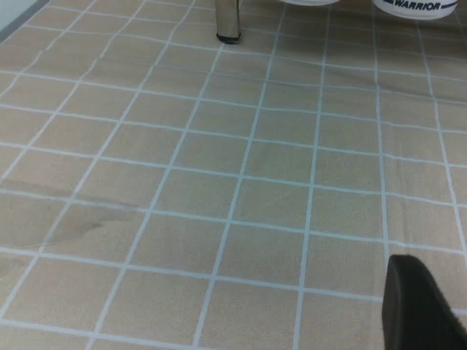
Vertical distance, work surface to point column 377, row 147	0.0 cm.
